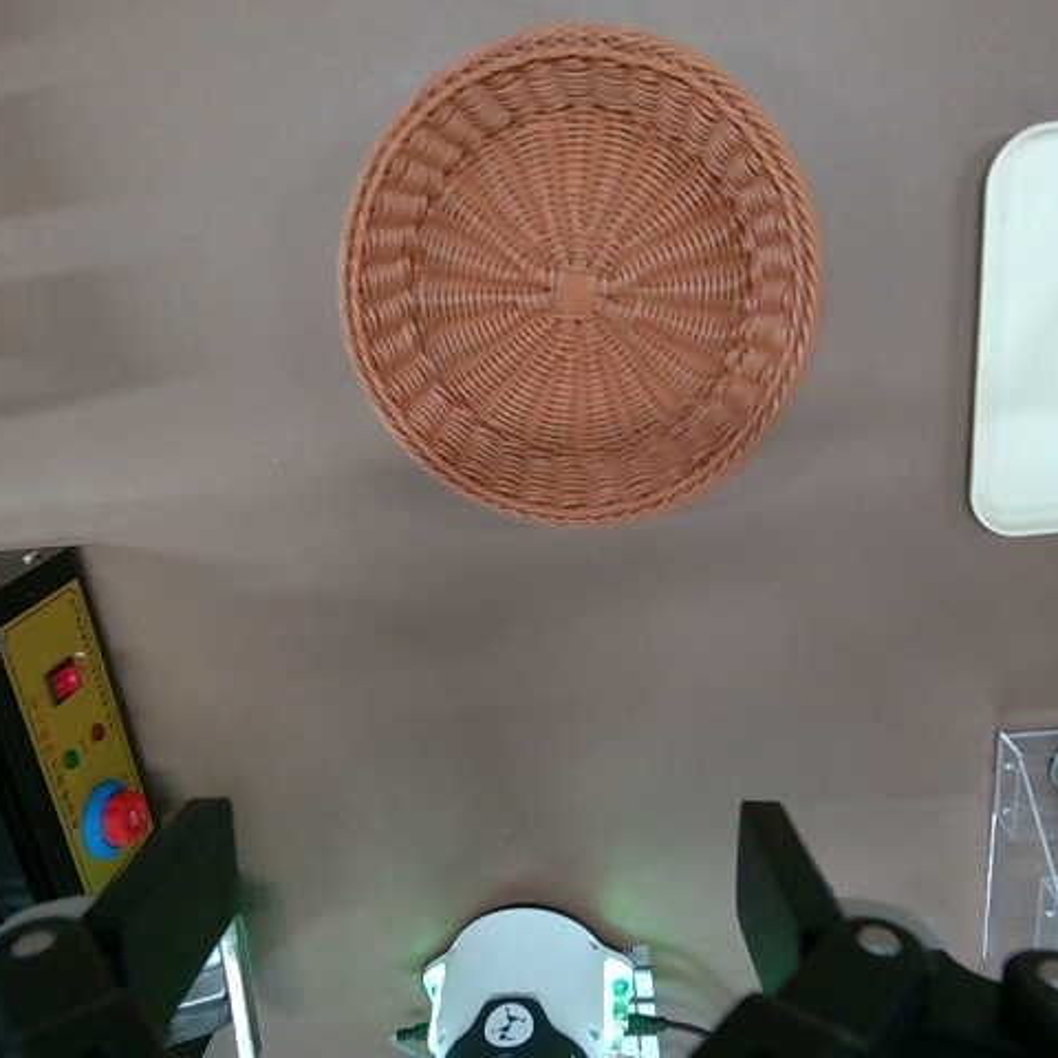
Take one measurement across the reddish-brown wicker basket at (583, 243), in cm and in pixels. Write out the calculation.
Actual size ≈ 28.7 cm
Opposite edges: (353, 199), (807, 350)
Size in pixels = √((807 - 353)² + (350 - 199)²) = 478 px
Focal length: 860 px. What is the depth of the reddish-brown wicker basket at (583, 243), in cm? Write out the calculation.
Depth = focal length · actual size / size in pixels = 860 · 28.7 / 478 = 51.6 cm
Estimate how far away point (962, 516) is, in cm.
60.9
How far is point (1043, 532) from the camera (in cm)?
60.1
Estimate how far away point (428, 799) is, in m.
0.713
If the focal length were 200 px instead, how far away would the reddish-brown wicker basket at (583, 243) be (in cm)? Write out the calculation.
Depth = focal length · actual size / size in pixels = 200 · 28.7 / 478 = 12.0 cm
